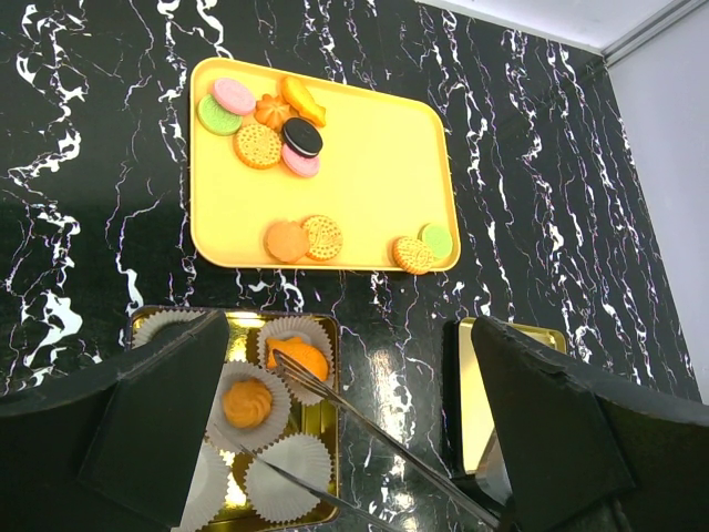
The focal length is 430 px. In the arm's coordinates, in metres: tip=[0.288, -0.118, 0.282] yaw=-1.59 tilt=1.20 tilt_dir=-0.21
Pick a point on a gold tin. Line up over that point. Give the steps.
Gold tin: pixel (310, 419)
Spot straight below the gripper: (218, 368)
Offset right in the picture ≈ 0.080 m
Offset up in the picture ≈ -0.041 m
Picture right, in the arm's axes = (cos(yaw), sin(yaw)) = (cos(-1.59), sin(-1.59)) = (-0.019, -1.000)
Picture up, in the arm's axes = (-sin(yaw), cos(yaw)) = (1.000, -0.019)
Move = offset right × picture right + offset up × picture up = 0.080 × (-0.019, -1.000) + (-0.041) × (1.000, -0.019) = (-0.043, -0.079) m
Target = tip + move = (0.288, -0.118) + (-0.043, -0.079) = (0.245, -0.197) m
Distance to move = √((-0.043)² + (-0.079)²) = 0.090 m
Lined up before the move (within 0.02 m)? 0.090 ≥ 0.02, so no
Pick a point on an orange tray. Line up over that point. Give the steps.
Orange tray: pixel (377, 166)
Spot straight below the gripper: (218, 368)
Offset right in the picture ≈ 0.156 m
Offset up in the picture ≈ 0.239 m
Picture right, in the arm's axes = (cos(yaw), sin(yaw)) = (cos(-1.59), sin(-1.59)) = (-0.019, -1.000)
Picture up, in the arm's axes = (-sin(yaw), cos(yaw)) = (1.000, -0.019)
Move = offset right × picture right + offset up × picture up = 0.156 × (-0.019, -1.000) + 0.239 × (1.000, -0.019) = (0.236, -0.161) m
Target = tip + move = (0.288, -0.118) + (0.236, -0.161) = (0.524, -0.279) m
Distance to move = √(0.236² + (-0.161)²) = 0.286 m
Lined up before the move (within 0.02 m)? 0.286 ≥ 0.02, so no
